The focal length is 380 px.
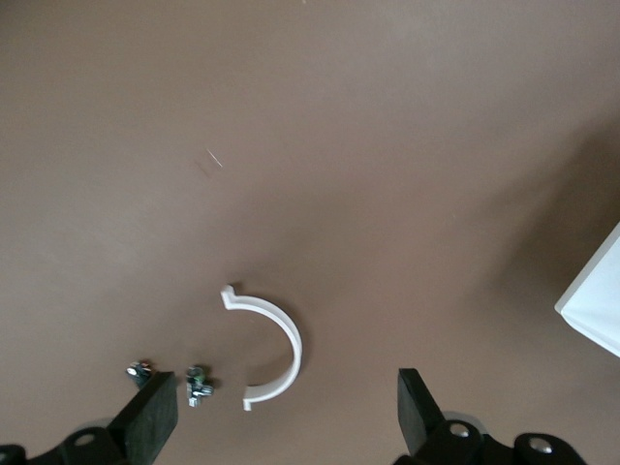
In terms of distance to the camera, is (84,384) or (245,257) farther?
(84,384)

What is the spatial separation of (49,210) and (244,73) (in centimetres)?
32.1

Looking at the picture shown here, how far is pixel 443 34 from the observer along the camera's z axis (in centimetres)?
40.9

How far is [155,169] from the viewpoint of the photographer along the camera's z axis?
0.47m

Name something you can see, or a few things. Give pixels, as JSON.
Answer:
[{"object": "white half ring", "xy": [296, 350]}]

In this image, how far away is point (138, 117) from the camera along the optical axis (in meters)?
0.46

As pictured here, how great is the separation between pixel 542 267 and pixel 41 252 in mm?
678

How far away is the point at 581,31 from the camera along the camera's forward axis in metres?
0.40

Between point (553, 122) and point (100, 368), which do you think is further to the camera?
point (100, 368)

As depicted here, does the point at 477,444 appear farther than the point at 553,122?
No

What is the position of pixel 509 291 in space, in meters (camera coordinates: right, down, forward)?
(0.260, 0.072, 0.495)

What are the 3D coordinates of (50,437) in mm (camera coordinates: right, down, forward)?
(-436, 334, 620)

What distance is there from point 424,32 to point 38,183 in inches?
20.22

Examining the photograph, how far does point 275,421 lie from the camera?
583mm

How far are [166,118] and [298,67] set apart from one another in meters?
0.17

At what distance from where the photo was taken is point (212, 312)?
0.53 metres

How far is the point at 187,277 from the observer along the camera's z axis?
0.52m

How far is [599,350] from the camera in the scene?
514mm
